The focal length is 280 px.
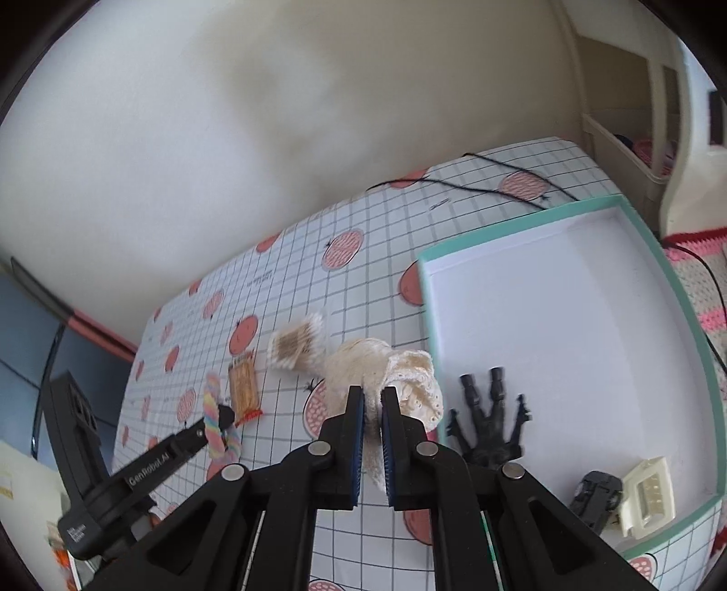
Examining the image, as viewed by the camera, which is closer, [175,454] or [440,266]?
[175,454]

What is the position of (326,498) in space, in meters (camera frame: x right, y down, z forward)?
(-0.011, 0.048, 0.063)

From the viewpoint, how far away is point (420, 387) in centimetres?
14.1

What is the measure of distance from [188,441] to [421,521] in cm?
18.1

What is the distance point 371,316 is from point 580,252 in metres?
0.226

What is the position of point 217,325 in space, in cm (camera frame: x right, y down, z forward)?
(-28.0, 0.9, 46.7)

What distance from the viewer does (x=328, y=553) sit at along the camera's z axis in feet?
0.624

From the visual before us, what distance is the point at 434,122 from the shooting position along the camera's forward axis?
374mm

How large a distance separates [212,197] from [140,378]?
56.8cm

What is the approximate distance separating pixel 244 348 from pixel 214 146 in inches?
15.48

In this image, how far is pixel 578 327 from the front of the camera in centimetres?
18.1

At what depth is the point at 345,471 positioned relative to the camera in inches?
2.77

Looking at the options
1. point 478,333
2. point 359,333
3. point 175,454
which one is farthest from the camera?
point 359,333

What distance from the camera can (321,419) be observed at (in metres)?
0.266

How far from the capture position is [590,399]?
0.502 feet

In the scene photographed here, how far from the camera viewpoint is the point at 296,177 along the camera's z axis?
48.1 centimetres

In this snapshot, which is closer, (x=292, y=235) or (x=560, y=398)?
(x=560, y=398)
